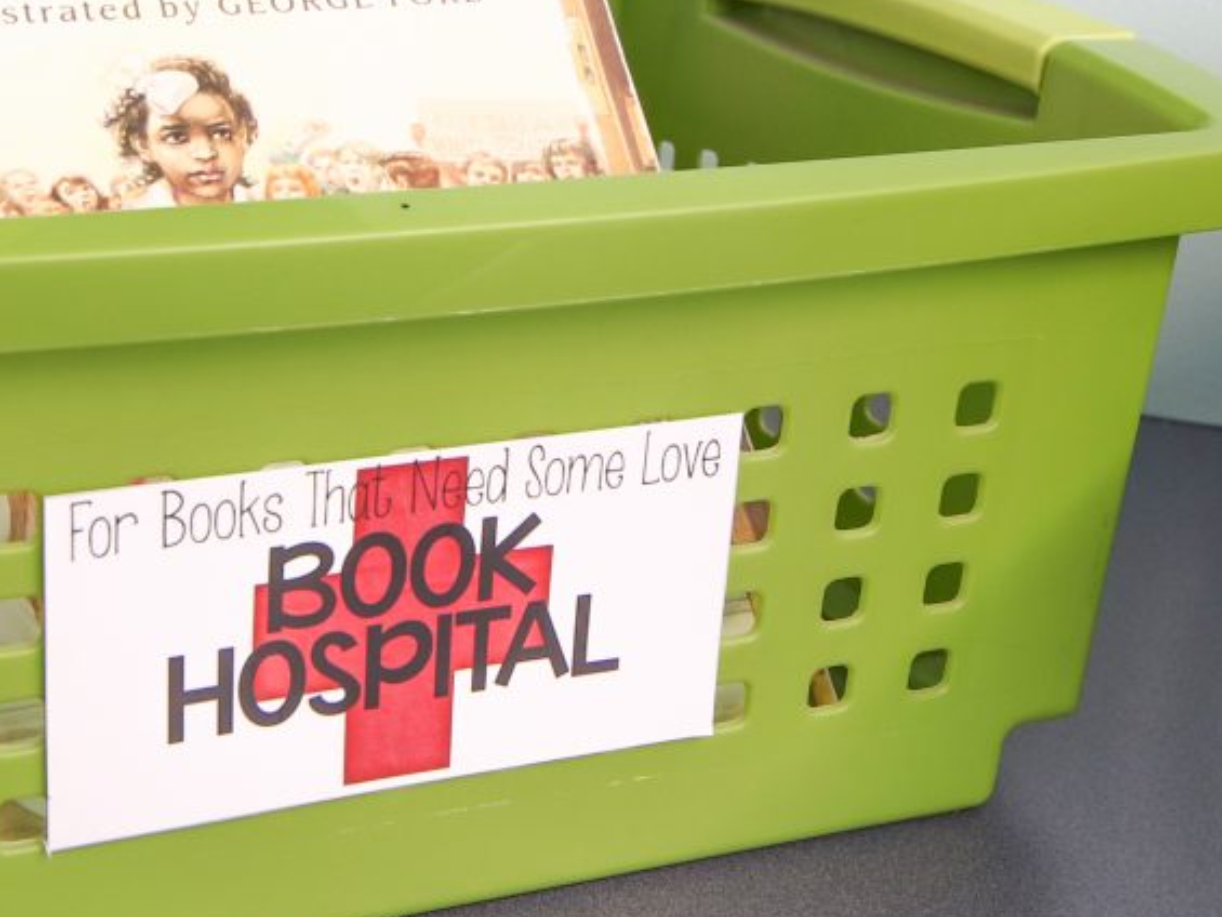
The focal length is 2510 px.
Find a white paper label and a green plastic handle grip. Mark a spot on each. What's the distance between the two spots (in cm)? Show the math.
White paper label: at (377, 621), depth ≈ 47.7 cm
Green plastic handle grip: at (911, 5), depth ≈ 59.7 cm
Offset in the image plane ≈ 18.5 cm
Depth offset = 59.7 - 47.7 = 12.0 cm
Straight-line distance = sqrt(offset in the image plane^2 + depth offset^2) = sqrt(18.5^2 + 12.0^2) = 22.1 cm
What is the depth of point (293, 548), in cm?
46.7
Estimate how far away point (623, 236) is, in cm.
45.1
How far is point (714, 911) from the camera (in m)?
0.51
